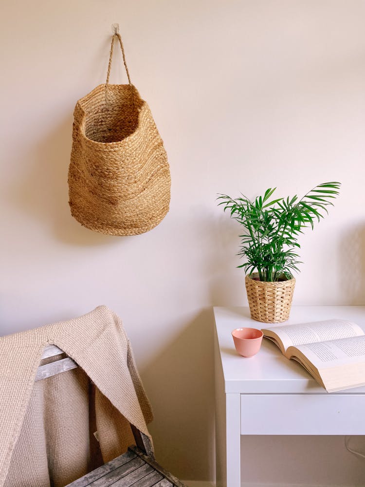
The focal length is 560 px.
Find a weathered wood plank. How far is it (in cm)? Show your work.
Pixel: (55, 368)
Edge pixels: (35, 375), (75, 362)
Apparent span = √((75 − 35)² + (375 − 362)²) = 42 px
Real span ≈ 9.4 cm
Distance from the camera = focal length × real span / apparent span = 560 × 9.4 / 42 = 125.3 cm
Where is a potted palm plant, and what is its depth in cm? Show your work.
Pixel: (275, 244)
Edge pixels: (256, 319), (287, 197)
Apparent span = √((287 − 256)² + (319 − 197)²) = 126 px
Real span ≈ 34.1 cm
Distance from the camera = focal length × real span / apparent span = 560 × 34.1 / 126 = 151.6 cm
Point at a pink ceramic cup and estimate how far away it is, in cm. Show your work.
Pixel: (247, 341)
Edge pixels: (236, 328), (257, 352)
Apparent span = √((257 − 236)² + (352 − 328)²) = 32 px
Real span ≈ 7.4 cm
Distance from the camera = focal length × real span / apparent span = 560 × 7.4 / 32 = 129.5 cm
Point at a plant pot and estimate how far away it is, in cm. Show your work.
Pixel: (269, 299)
Edge pixels: (246, 287), (289, 309)
Apparent span = √((289 − 246)² + (309 − 287)²) = 48 px
Real span ≈ 13.1 cm
Distance from the camera = focal length × real span / apparent span = 560 × 13.1 / 48 = 152.8 cm
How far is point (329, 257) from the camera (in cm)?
167.8
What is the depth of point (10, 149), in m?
1.68
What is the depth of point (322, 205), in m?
1.64
